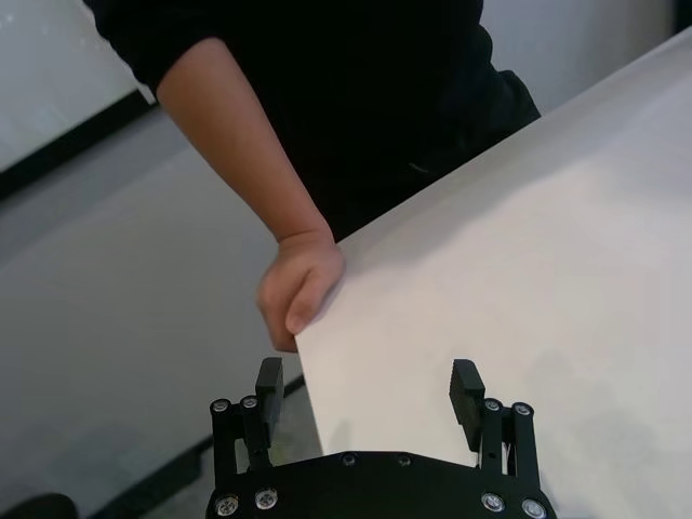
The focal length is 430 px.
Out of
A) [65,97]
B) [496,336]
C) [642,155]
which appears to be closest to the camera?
[496,336]

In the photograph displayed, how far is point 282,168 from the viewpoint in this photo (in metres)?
0.405

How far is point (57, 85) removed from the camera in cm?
96.7

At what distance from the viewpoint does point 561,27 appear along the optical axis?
130.9 centimetres

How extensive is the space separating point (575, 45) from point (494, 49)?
0.307 meters

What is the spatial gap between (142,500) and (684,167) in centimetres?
165.7

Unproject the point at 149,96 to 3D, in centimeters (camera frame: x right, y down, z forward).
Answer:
(-46.7, -40.8, 102.9)

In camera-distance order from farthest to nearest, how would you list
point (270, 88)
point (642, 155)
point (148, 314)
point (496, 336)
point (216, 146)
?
point (148, 314) → point (270, 88) → point (216, 146) → point (642, 155) → point (496, 336)

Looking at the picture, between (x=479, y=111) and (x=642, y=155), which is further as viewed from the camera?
(x=479, y=111)

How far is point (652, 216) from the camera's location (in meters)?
0.270

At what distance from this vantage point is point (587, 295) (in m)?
0.252

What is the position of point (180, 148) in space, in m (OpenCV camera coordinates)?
(-0.421, -0.301, 1.106)

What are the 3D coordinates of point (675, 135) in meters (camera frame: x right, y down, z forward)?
(0.260, -0.100, 0.327)

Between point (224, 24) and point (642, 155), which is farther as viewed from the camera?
point (224, 24)

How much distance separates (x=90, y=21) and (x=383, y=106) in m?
0.832

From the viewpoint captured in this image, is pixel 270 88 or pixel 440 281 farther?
pixel 270 88

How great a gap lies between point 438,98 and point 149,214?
2.941 feet

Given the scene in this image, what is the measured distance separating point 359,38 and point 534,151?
21.7cm

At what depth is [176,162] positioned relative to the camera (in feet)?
3.660

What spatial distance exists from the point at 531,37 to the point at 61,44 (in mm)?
1278

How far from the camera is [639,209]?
281mm

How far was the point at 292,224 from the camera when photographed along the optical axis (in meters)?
0.406

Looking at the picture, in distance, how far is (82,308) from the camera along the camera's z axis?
118.3 centimetres
